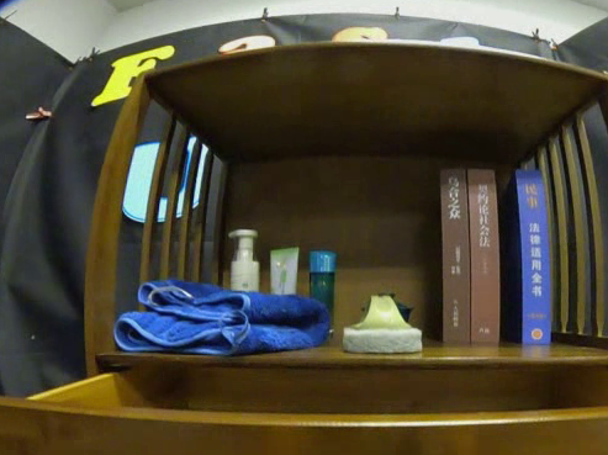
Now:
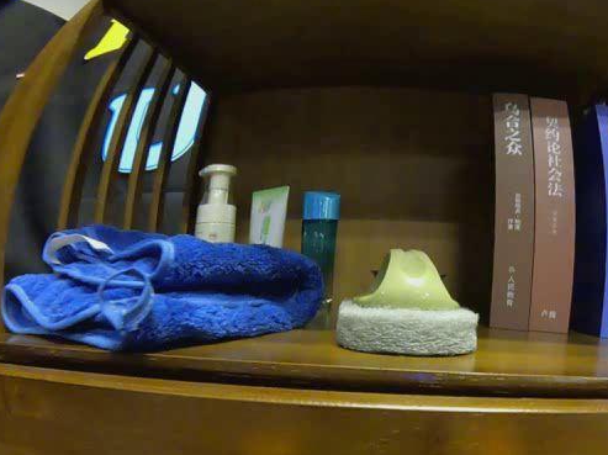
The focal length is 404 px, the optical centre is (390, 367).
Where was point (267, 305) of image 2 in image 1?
[298, 332]
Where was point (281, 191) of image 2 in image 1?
[293, 251]
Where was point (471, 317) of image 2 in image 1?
[417, 333]
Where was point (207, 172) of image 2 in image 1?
[236, 234]
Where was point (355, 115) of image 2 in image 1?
[340, 183]
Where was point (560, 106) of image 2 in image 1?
[489, 175]
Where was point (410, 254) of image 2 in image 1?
[382, 298]
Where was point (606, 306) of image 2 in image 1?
[525, 321]
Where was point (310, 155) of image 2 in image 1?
[307, 216]
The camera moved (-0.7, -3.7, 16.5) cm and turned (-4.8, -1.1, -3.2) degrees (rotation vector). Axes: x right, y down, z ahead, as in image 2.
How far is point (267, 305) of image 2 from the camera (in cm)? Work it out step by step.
Match in image 1: (298, 332)
Lens distortion: too large to triangulate
Depth by eye ~ 24.3 cm
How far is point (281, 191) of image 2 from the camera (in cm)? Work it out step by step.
Match in image 1: (293, 251)
Lens distortion: too large to triangulate
Depth by eye ~ 37.1 cm
